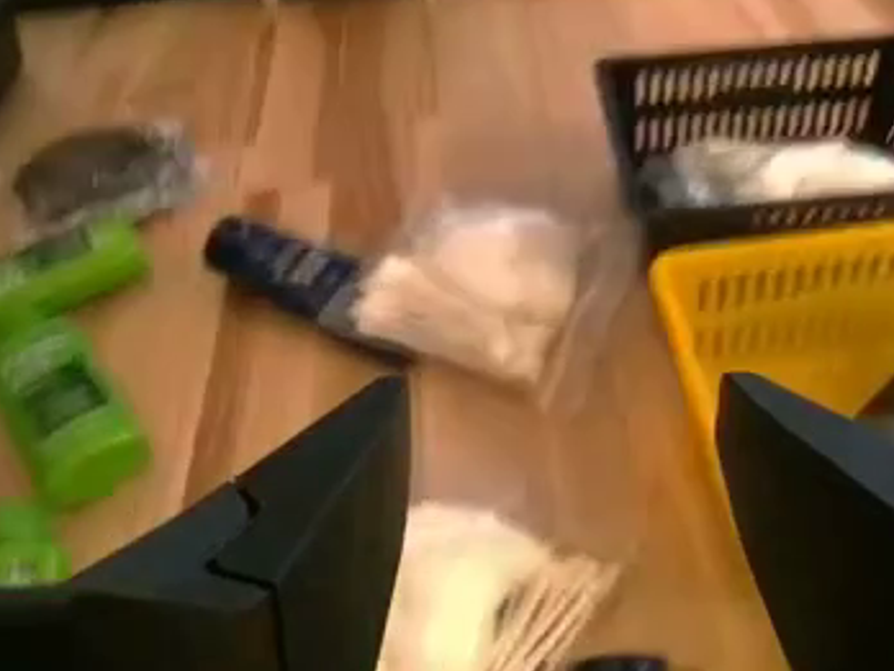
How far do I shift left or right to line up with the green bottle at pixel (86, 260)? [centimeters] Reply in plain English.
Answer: Lining my fingers up with the green bottle at pixel (86, 260) takes a sideways move of 19.1 centimeters to the left.
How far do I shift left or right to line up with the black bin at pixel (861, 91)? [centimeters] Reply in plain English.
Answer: Lining my fingers up with the black bin at pixel (861, 91) takes a sideways move of 16.4 centimeters to the right.
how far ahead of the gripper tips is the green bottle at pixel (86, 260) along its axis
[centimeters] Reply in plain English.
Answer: Depth-wise, along the approach, the green bottle at pixel (86, 260) lies in front of the fingers by 24.0 centimeters.
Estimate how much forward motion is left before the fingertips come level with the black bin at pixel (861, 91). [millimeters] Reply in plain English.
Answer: Measured along the approach axis, the fingertips are short of the black bin at pixel (861, 91) by 308 millimeters.
